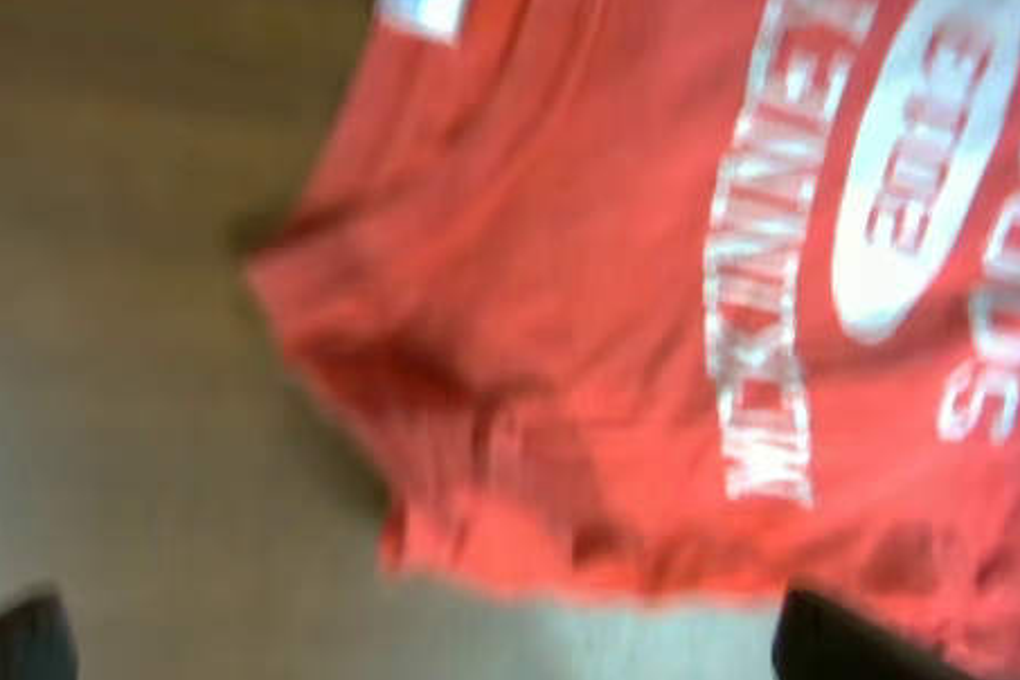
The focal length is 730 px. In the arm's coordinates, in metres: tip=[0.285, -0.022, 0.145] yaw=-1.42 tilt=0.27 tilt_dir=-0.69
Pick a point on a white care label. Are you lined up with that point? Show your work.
White care label: pixel (419, 16)
Spot straight below the gripper: (330, 337)
Gap right in the image ≈ 0.028 m
Gap up in the image ≈ 0.100 m
Image right, in the arm's axes = (cos(yaw), sin(yaw)) = (cos(-1.42), sin(-1.42)) = (0.150, -0.989)
Image up, in the arm's axes = (-sin(yaw), cos(yaw)) = (0.989, 0.150)
Move = gap right · image right + gap up · image up = 0.028 · (0.150, -0.989) + 0.100 · (0.989, 0.150) = (0.103, -0.013) m
Goal = tip + move = (0.285, -0.022) + (0.103, -0.013) = (0.388, -0.035) m
Length of the move = √(0.103² + (-0.013)²) = 0.104 m
Lined up (within 0.02 m)? 0.104 ≥ 0.02, so no
